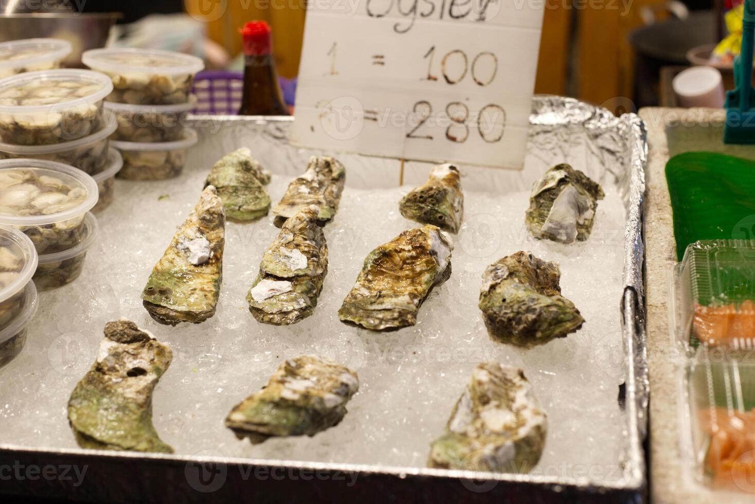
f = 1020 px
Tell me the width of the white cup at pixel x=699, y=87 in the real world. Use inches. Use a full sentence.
For the white cup at pixel x=699, y=87, the width is 2.4 inches.
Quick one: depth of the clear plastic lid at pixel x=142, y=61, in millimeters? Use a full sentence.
The range from the camera to the clear plastic lid at pixel x=142, y=61 is 1047 millimeters.
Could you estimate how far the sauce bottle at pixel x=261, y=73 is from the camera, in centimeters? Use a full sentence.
From where the picture was taken, the sauce bottle at pixel x=261, y=73 is about 114.4 centimeters away.
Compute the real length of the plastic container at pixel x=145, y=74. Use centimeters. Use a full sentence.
The true length of the plastic container at pixel x=145, y=74, not its pixel size, is 10.9 centimeters.
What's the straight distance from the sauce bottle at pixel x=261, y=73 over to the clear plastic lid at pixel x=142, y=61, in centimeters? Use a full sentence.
From the sauce bottle at pixel x=261, y=73 to the clear plastic lid at pixel x=142, y=61 it is 14.8 centimeters.
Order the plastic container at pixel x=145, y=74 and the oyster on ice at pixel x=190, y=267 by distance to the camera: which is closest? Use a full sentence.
The plastic container at pixel x=145, y=74 and the oyster on ice at pixel x=190, y=267 differ in depth, and the closer of them is the oyster on ice.
